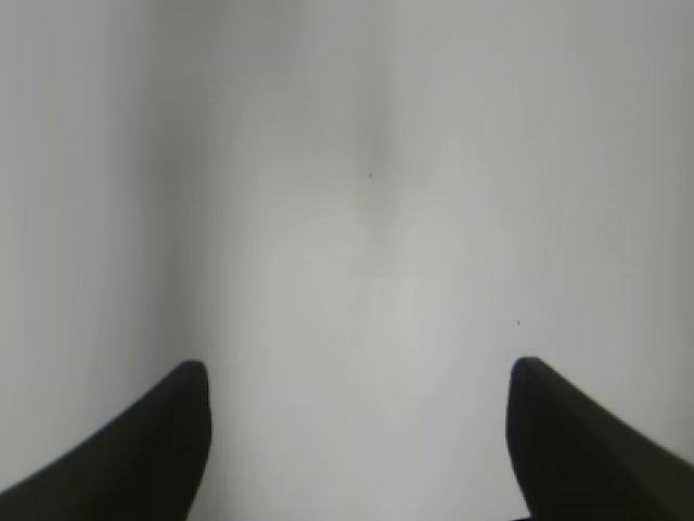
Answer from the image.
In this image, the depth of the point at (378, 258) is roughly 12.2 in.
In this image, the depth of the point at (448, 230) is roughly 12.1 in.
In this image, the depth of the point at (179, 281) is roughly 12.5 in.
